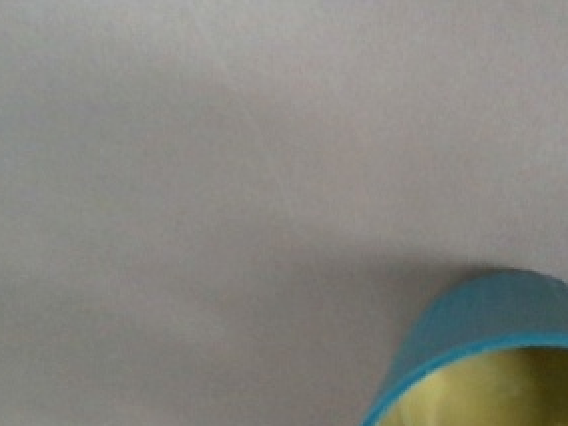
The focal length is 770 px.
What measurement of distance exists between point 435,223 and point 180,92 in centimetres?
8.4

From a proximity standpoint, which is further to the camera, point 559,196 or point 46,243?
point 46,243

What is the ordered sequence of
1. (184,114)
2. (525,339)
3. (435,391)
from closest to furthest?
(525,339), (435,391), (184,114)

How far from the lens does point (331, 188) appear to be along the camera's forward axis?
237mm

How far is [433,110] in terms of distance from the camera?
0.228 meters

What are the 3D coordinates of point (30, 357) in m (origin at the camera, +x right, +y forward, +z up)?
(-0.080, 0.260, -0.047)

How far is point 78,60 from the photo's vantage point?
9.76 inches

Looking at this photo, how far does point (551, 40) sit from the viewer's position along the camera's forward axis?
0.219 meters

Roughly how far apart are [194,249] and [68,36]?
0.071 m

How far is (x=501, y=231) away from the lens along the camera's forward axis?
0.739 ft

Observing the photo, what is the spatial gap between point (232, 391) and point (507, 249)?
9.7 cm

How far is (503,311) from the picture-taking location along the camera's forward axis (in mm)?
165

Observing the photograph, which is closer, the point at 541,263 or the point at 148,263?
the point at 541,263

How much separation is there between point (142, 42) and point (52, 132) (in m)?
0.039

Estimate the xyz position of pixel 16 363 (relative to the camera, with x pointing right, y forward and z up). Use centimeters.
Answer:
(-8.5, 26.2, -4.9)

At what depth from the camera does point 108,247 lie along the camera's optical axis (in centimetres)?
25.1

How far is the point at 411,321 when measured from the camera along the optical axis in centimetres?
22.9

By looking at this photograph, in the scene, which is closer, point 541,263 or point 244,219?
point 541,263

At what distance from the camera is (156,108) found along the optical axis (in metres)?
0.243

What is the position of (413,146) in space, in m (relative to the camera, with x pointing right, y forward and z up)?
(0.039, 0.230, 0.020)

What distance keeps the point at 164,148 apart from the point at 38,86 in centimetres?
4.2

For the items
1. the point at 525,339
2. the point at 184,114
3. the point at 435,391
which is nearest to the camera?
the point at 525,339

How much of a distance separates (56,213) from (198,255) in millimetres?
45
